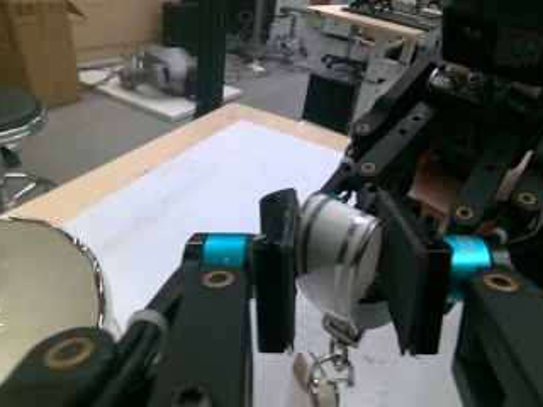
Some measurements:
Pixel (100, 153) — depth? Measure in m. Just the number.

1.77

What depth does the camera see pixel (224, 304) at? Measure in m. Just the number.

0.06

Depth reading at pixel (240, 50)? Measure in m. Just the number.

3.48

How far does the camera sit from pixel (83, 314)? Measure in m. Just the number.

0.25

